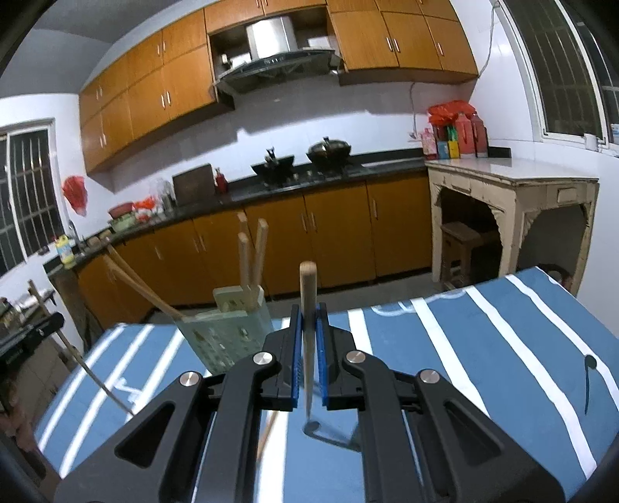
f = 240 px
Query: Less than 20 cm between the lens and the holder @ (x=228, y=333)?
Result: No.
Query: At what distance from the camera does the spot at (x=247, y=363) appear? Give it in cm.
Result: 7.3 cm or so.
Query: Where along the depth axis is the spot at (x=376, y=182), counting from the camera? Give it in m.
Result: Roughly 1.319 m.
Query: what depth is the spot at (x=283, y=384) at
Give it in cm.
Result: The depth is 6.8 cm.
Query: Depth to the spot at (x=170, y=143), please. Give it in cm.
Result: 175.7 cm, roughly.
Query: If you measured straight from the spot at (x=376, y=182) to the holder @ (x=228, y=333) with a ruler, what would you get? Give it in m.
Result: Roughly 1.254 m.
